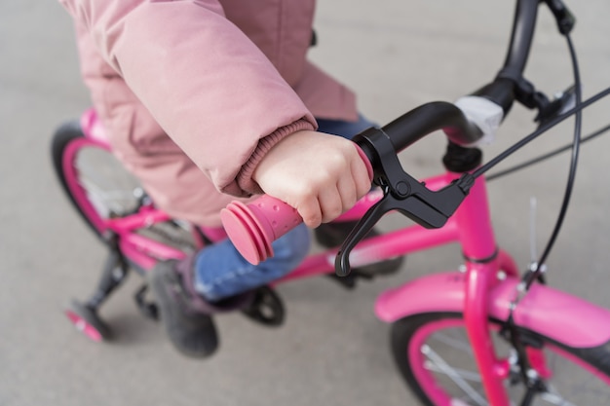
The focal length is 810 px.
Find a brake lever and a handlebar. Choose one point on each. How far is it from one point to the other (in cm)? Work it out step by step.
Brake lever: pixel (400, 195), depth ≈ 56.1 cm
Handlebar: pixel (384, 173), depth ≈ 56.1 cm
Difference in the image plane ≈ 1.8 cm
Depth difference = 56.1 - 56.1 = 0.0 cm
Total distance = √(difference in the image plane² + depth difference²) = √(1.8² + 0.0²) = 1.8 cm
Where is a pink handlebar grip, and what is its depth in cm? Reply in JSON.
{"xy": [263, 223], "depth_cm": 53.4}
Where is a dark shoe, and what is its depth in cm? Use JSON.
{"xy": [182, 313], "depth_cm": 102.3}
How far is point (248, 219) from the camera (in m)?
0.531
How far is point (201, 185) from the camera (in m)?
0.809
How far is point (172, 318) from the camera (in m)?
1.038
